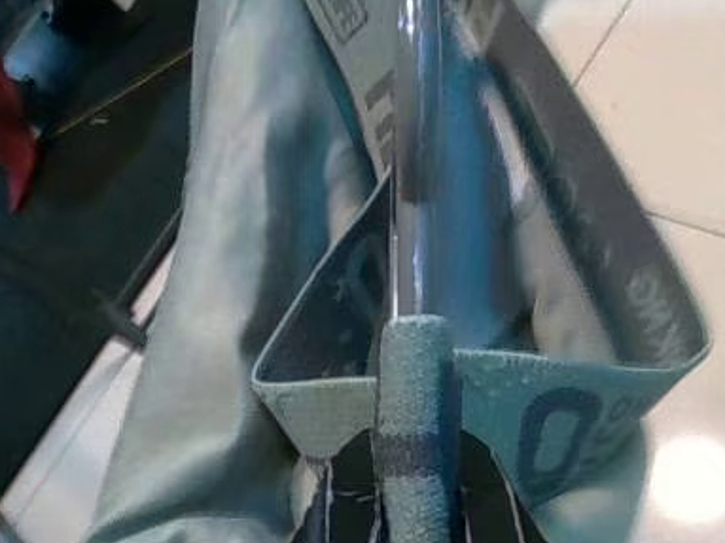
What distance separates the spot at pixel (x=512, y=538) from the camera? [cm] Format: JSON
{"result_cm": 7.6}
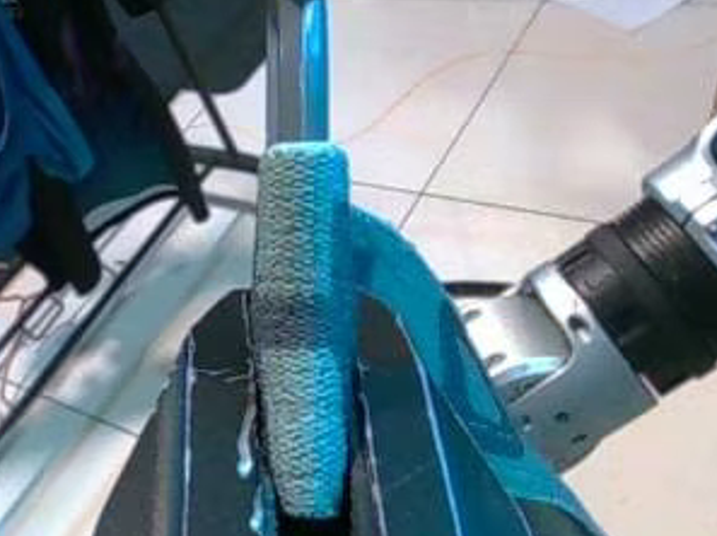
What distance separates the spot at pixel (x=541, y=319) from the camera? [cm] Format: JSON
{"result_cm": 33.7}
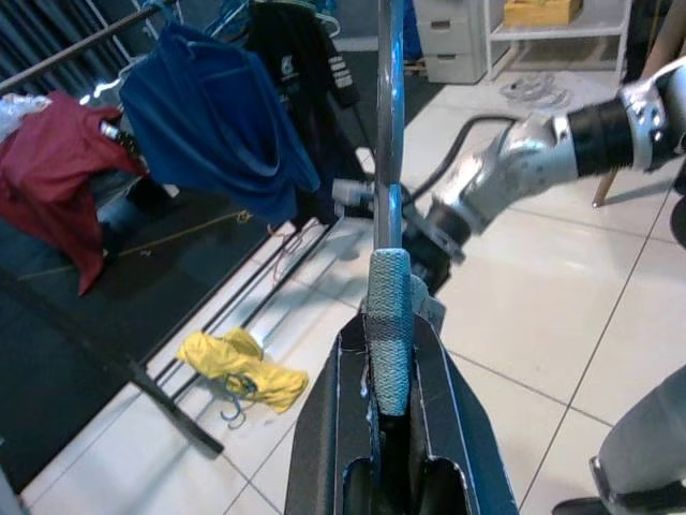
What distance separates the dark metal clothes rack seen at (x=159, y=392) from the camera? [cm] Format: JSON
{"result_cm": 101.0}
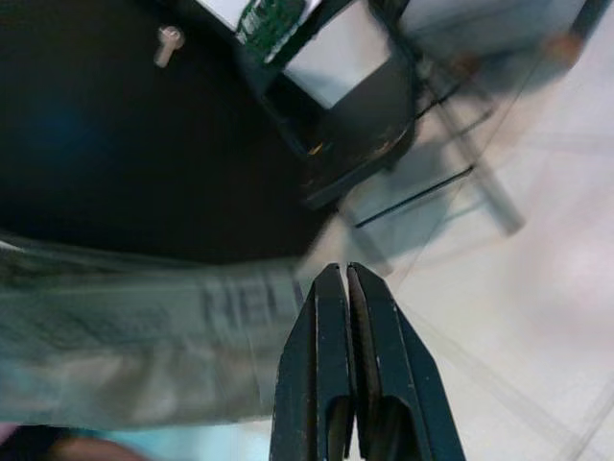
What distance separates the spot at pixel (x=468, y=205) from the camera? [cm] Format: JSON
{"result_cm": 89.8}
